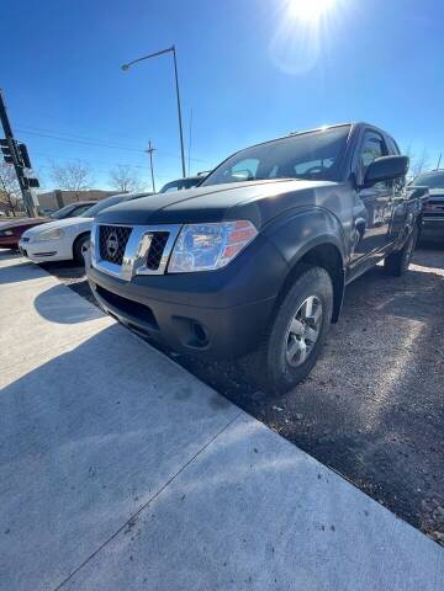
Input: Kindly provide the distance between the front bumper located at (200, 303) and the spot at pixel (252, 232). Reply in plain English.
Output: Just about 0.62 metres.
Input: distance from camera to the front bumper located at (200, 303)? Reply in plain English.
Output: Roughly 2.28 metres from the viewpoint.
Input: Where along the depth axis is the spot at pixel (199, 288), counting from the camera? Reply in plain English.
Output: Maybe 2.28 metres.
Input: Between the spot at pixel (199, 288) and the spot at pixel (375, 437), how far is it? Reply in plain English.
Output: I get 1.75 metres.
